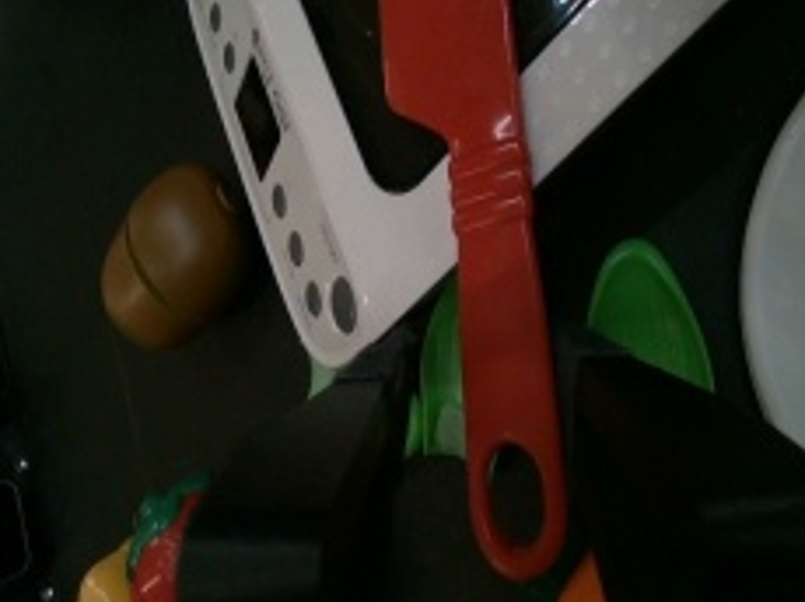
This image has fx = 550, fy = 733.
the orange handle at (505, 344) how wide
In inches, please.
0.9 inches
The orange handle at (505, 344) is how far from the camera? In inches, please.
5.1 inches
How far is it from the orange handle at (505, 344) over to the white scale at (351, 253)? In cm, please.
5.5 centimeters
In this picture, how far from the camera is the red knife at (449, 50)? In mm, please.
141 millimeters
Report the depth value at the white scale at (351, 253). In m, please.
0.161 meters
